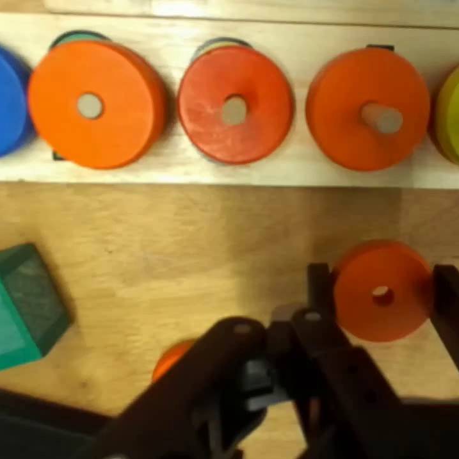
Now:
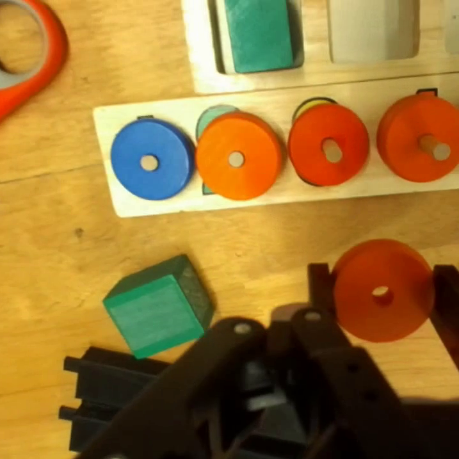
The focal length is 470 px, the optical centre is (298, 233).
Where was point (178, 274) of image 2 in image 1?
[6, 269]
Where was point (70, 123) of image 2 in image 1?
out of view
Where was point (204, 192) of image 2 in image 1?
[54, 155]
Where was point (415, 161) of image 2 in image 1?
[354, 140]
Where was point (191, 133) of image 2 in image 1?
[34, 65]
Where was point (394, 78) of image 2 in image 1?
[337, 25]
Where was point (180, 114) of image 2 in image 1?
[22, 37]
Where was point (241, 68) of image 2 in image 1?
out of view
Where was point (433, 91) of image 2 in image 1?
[389, 48]
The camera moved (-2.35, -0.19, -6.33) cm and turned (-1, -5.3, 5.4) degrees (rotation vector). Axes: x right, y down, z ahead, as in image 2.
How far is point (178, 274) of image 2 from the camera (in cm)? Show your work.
Match in image 1: (6, 269)
Lens distortion: small
Without the rotation = (6, 269) rotated by (1, 5.3, -5.4) degrees = (67, 283)
Parallax in x = 67 - 178 = -111 px
Pixels from centre = 67 - 298 = -231 px
Depth = (focal length × move right - pixels from centre × move ahead) / parallax = (470 × (-2.35) - (-231) × (-6.33)) / (-111) = (-1104.5 - 1462.23) / (-111) = -2566.73 / (-111) = 23.1 cm
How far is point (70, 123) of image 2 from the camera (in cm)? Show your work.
Match in image 1: out of view, so can't triangulate
Estimated depth ≈ 23.3 cm
